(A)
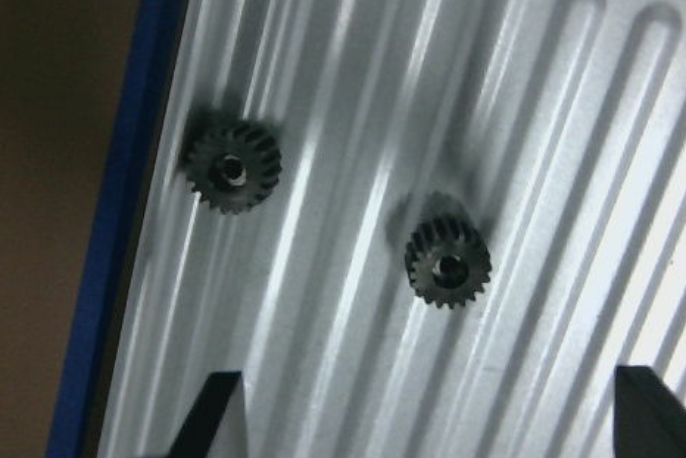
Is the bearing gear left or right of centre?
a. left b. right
b
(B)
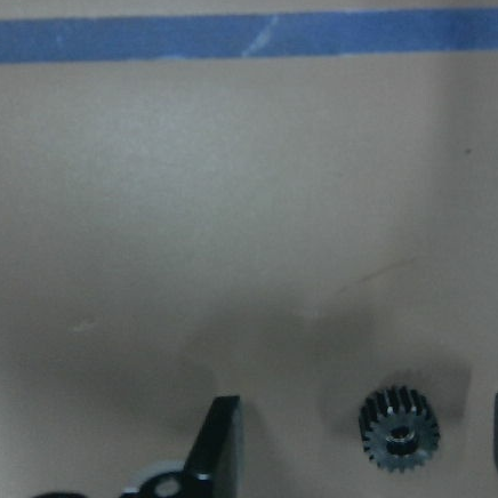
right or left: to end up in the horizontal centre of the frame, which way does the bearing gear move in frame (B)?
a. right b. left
b
